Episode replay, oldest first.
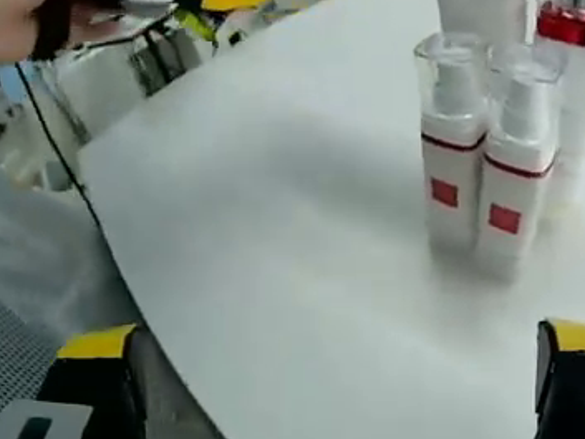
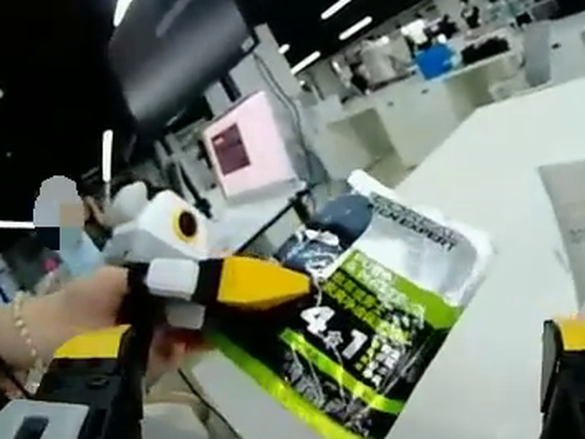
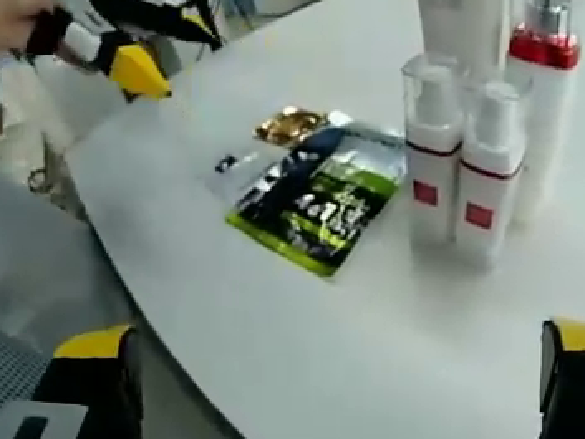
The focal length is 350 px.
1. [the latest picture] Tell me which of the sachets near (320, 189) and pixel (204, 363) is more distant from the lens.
the sachets near (320, 189)
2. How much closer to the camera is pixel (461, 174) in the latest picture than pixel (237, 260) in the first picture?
3.7 inches
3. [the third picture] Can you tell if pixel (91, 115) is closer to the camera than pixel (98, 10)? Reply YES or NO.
NO
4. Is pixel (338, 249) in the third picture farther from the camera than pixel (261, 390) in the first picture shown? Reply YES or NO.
YES
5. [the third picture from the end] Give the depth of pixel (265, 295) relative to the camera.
8.7 inches
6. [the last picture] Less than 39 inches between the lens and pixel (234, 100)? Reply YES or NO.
YES
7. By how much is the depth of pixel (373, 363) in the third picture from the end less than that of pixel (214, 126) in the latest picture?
9.7 inches
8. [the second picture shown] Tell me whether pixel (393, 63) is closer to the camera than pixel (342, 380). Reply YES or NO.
NO
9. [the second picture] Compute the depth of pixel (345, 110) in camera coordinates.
141.7 inches
